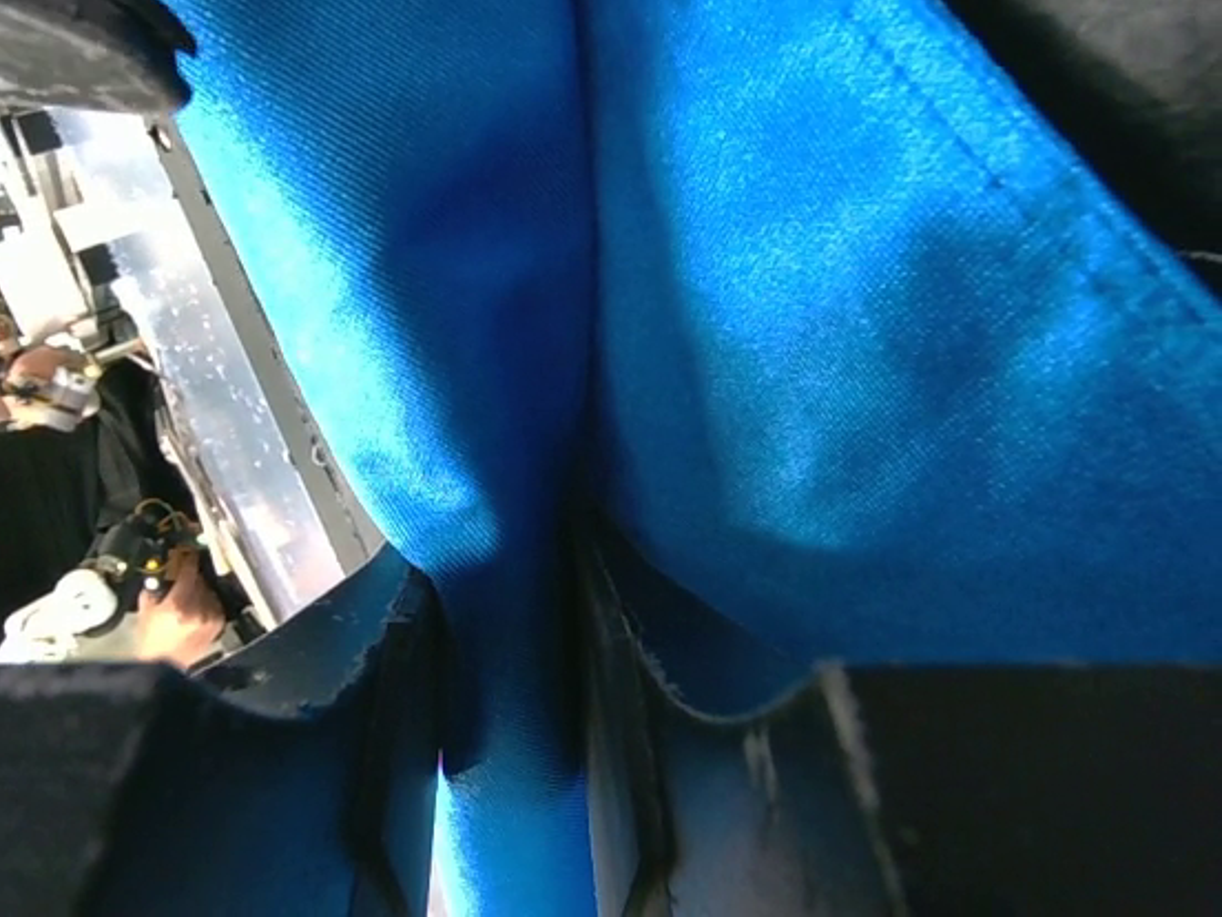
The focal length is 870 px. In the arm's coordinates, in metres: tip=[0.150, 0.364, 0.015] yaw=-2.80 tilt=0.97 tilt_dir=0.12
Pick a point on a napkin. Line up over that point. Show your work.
Napkin: pixel (802, 297)
Spot straight below the gripper: (519, 504)
Offset right in the picture ≈ 0.043 m
Offset up in the picture ≈ 0.063 m
Picture right, in the arm's axes = (cos(yaw), sin(yaw)) = (cos(-2.80), sin(-2.80)) = (-0.942, -0.335)
Picture up, in the arm's axes = (-sin(yaw), cos(yaw)) = (0.335, -0.942)
Move = offset right · picture right + offset up · picture up = 0.043 · (-0.942, -0.335) + 0.063 · (0.335, -0.942) = (-0.019, -0.074) m
Goal = tip + move = (0.150, 0.364) + (-0.019, -0.074) = (0.131, 0.290) m
Distance to move = √((-0.019)² + (-0.074)²) = 0.076 m
Already lined up (within 0.02 m)? 0.076 ≥ 0.02, so no
